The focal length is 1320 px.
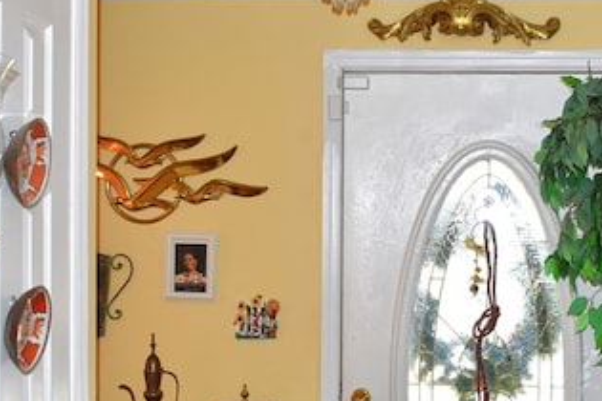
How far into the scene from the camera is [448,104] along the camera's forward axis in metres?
4.33

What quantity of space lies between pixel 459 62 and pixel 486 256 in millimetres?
647

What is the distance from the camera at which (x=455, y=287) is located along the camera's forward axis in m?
4.31

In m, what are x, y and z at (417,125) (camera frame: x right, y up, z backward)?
(0.38, 0.25, -4.34)

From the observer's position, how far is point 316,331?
432 cm

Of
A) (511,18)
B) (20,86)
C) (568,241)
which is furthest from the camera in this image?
(511,18)

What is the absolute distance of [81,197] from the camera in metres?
2.75

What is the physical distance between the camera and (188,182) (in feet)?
14.4

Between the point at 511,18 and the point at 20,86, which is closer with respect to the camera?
the point at 20,86

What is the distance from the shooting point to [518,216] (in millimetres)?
4321

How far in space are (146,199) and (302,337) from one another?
69 centimetres

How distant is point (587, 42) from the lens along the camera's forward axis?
14.0 feet

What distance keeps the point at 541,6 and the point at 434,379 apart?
1269 mm

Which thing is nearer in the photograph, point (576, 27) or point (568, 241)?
point (568, 241)

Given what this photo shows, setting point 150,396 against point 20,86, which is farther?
point 150,396

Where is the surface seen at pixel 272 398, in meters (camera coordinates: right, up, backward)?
(-0.09, -0.65, -4.32)

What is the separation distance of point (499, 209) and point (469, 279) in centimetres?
26

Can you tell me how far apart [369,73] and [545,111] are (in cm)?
59

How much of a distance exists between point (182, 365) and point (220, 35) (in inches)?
43.3

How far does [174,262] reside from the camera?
4.38 meters

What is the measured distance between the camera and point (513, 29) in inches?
167

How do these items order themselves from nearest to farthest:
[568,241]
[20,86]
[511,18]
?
[20,86], [568,241], [511,18]

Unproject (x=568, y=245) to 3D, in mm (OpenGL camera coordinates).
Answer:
(717, -120, -3492)
